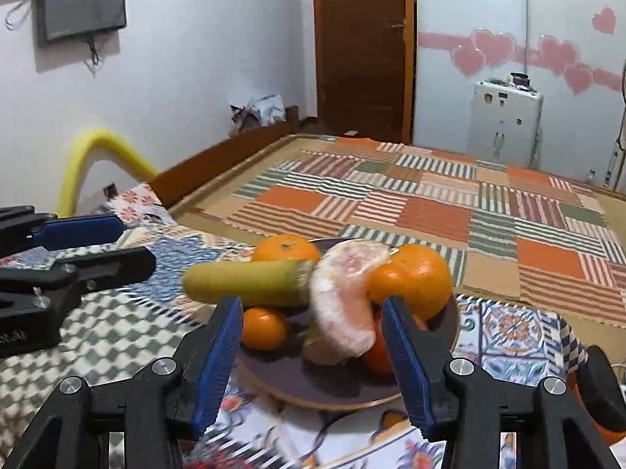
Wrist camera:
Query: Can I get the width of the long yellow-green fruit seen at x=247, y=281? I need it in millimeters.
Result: 34 mm
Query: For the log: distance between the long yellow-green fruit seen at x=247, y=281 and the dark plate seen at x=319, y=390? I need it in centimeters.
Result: 9.4 cm
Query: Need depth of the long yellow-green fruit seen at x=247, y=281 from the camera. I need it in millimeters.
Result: 235 mm
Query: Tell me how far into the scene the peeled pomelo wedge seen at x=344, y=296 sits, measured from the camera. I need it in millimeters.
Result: 211 mm
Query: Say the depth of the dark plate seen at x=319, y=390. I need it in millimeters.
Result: 201 mm
